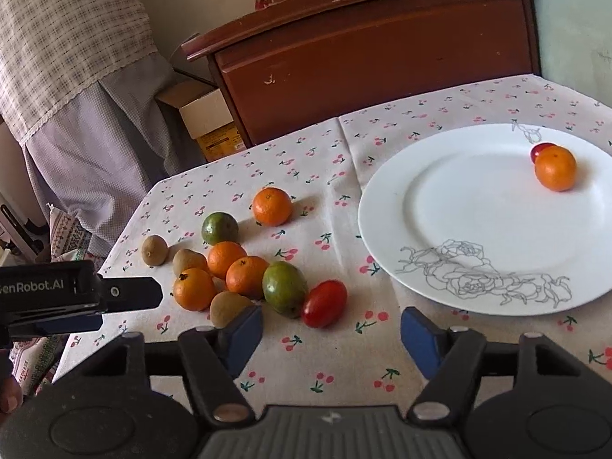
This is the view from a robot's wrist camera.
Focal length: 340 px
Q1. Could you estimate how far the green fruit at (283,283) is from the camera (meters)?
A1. 0.193 meters

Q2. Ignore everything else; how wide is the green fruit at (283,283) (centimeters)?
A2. 2.8 centimeters

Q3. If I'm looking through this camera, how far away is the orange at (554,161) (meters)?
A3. 0.191 meters

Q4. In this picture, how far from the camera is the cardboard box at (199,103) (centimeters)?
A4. 56.2 centimeters

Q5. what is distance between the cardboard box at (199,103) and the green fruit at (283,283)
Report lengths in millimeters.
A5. 503 millimeters

